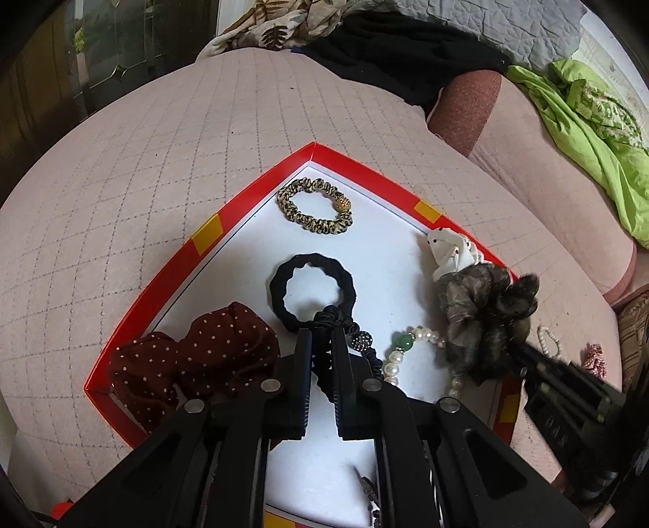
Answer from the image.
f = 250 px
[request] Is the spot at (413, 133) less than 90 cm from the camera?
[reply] yes
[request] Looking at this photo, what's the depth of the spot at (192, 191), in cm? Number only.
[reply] 19.0
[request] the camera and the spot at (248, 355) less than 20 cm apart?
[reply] yes
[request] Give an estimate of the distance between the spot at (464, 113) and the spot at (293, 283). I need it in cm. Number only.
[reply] 48.4
